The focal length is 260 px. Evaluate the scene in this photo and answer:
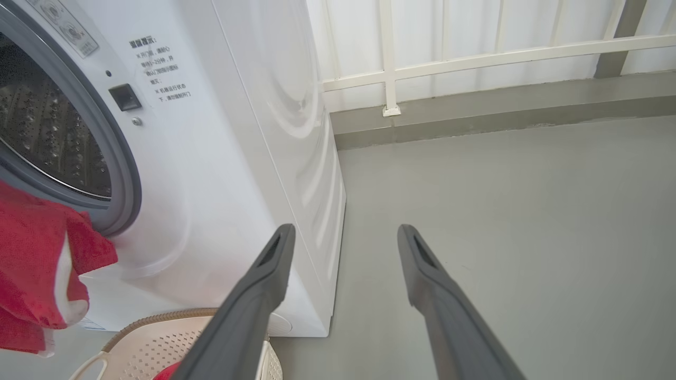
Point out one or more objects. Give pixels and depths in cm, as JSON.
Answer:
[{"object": "pale railing", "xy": [387, 57], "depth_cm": 93.8}]

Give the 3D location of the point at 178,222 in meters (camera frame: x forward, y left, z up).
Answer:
(0.320, 0.196, -0.039)

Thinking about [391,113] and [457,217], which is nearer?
[457,217]

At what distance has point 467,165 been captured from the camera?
83.0cm

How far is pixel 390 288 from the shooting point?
52.8 cm

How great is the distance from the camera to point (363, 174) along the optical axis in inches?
35.40

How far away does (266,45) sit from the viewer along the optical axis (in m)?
0.299

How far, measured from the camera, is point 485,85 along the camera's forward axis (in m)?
1.088

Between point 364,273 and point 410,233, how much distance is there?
50.2 cm

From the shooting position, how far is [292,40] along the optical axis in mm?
405

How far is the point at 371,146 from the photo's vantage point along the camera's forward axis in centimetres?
103.1

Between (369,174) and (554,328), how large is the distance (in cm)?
60.9

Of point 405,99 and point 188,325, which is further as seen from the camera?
point 405,99

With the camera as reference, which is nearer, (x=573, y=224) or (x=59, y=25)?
(x=59, y=25)

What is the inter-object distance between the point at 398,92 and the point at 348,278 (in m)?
0.885

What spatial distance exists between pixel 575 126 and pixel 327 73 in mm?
929

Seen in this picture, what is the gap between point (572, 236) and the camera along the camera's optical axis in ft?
1.753

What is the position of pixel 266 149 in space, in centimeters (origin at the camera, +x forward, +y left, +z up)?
(28.4, 7.6, 4.6)
